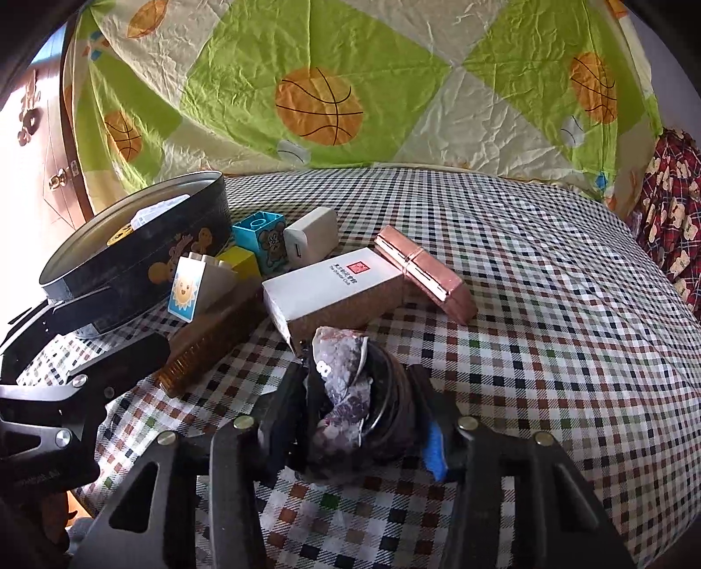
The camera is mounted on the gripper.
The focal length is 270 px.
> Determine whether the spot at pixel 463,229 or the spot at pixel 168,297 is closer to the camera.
the spot at pixel 168,297
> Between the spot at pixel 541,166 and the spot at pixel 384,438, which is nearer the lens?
the spot at pixel 384,438
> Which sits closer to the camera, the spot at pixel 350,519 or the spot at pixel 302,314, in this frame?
the spot at pixel 350,519
